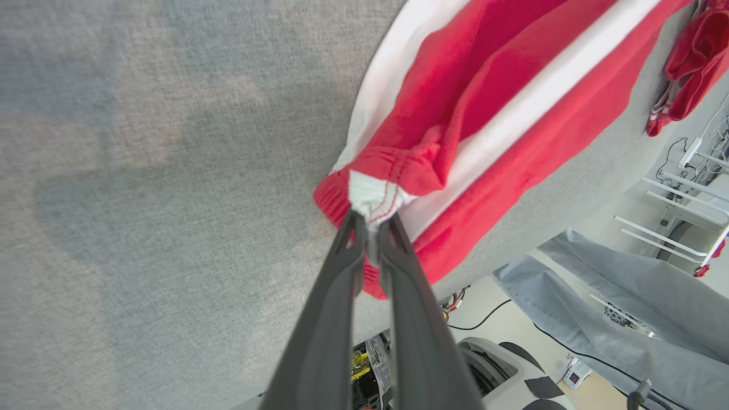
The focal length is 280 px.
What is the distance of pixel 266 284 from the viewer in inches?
7.02

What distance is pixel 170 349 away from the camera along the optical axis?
16.9 cm

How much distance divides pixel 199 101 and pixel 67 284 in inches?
4.25

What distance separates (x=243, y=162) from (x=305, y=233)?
6.0cm

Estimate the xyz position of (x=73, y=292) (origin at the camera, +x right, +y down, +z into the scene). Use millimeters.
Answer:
(-139, 47, 125)

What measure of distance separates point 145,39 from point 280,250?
0.394ft

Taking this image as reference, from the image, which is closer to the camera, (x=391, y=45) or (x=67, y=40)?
(x=67, y=40)

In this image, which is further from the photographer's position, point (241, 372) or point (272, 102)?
point (241, 372)

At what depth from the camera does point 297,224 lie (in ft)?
0.545

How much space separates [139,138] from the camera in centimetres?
11.0

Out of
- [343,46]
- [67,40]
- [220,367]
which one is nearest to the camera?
[67,40]

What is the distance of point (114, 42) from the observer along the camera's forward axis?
0.094 m

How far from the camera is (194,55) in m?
0.107

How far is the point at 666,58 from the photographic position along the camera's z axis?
0.309m

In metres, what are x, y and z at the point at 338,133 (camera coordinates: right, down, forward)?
(-0.014, -0.034, 0.151)

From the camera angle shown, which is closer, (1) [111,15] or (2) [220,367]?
(1) [111,15]

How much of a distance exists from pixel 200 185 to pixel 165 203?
0.017 metres

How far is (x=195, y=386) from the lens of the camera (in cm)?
20.1

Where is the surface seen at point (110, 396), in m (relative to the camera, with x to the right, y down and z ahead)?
(-0.164, 0.131, 0.166)

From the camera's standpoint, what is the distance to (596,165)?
35.0cm

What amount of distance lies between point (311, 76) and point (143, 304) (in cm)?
15.0

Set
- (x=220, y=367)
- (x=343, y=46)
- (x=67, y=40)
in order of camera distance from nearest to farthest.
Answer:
(x=67, y=40), (x=343, y=46), (x=220, y=367)
